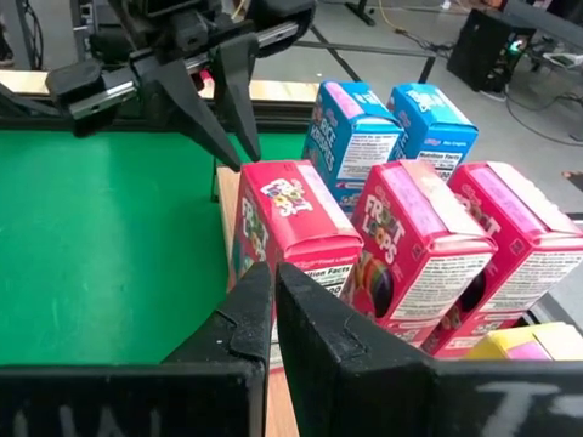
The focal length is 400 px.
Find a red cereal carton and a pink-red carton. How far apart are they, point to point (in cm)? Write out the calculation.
Red cereal carton: pixel (430, 249), depth ~ 19.3 cm
Pink-red carton: pixel (543, 244), depth ~ 20.2 cm
Offset in the image plane ~ 6.3 cm
Depth offset = 20.2 - 19.3 = 0.9 cm
Straight-line distance = sqrt(offset in the image plane**2 + depth offset**2) = sqrt(6.3**2 + 0.9**2) = 6.4 cm
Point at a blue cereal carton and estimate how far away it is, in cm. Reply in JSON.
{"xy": [355, 132], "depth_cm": 27.8}
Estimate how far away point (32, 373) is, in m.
0.03
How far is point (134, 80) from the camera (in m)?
0.25
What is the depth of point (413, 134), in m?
0.31
